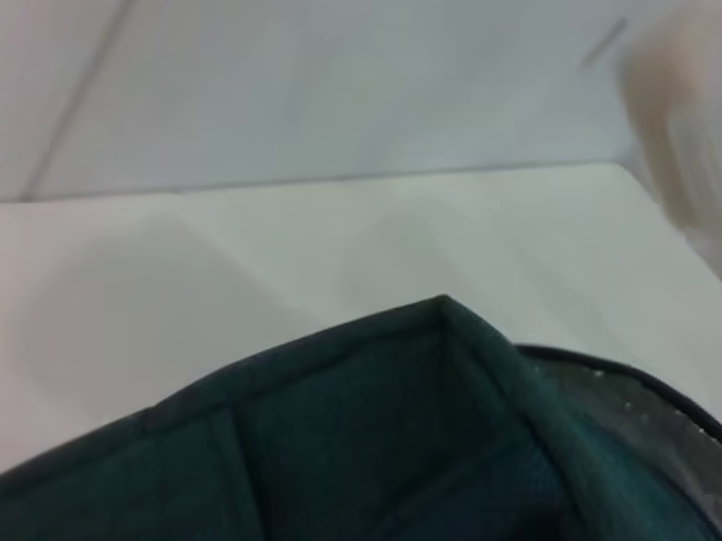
(1) How far into the scene is the surface at (522,290), counting from the camera? Reply in plain English.
Solution: Looking through the camera, the surface at (522,290) is about 64.9 centimetres away.
(2) Report the depth value at the surface at (550,237). Reply in plain English.
Solution: The surface at (550,237) is at a depth of 71.7 centimetres.
(3) What's the camera depth reading for the surface at (275,83)? Reply in plain English.
Solution: The surface at (275,83) lies at roughly 47.6 centimetres from the camera.
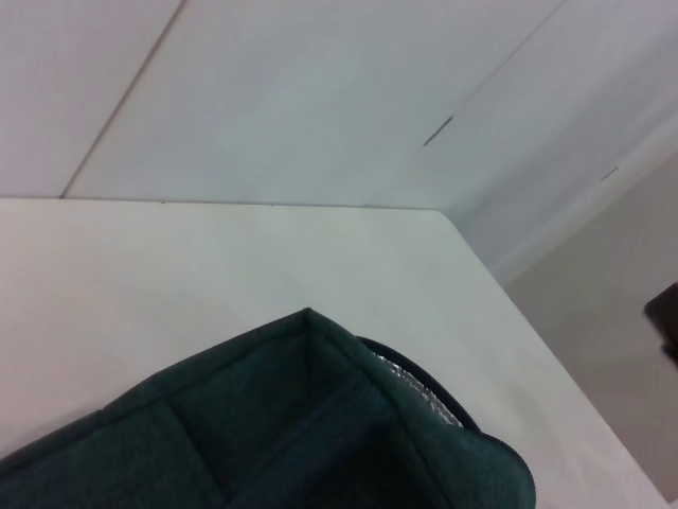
(4) How far into the scene is the surface at (610,20), counting from the camera? Reply in plain English.
Solution: Looking through the camera, the surface at (610,20) is about 65.3 centimetres away.
(5) Report the depth value at the surface at (571,209). Reply in plain English.
Solution: The surface at (571,209) is at a depth of 125.8 centimetres.
(6) What's the camera depth reading for the surface at (604,52)? Reply in plain English.
Solution: The surface at (604,52) lies at roughly 71.4 centimetres from the camera.
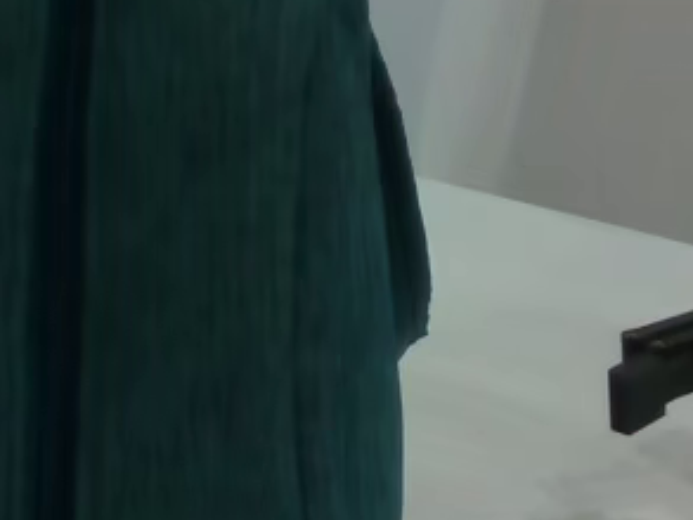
(7) How far into the scene is the surface at (677,195), counting from the camera? Reply in plain English.
Solution: Looking through the camera, the surface at (677,195) is about 153.5 centimetres away.
(8) Report the depth value at the surface at (469,152). Reply in plain English.
Solution: The surface at (469,152) is at a depth of 150.3 centimetres.
(9) What's the camera depth reading for the surface at (580,195)? Reply in plain English.
Solution: The surface at (580,195) lies at roughly 157.0 centimetres from the camera.
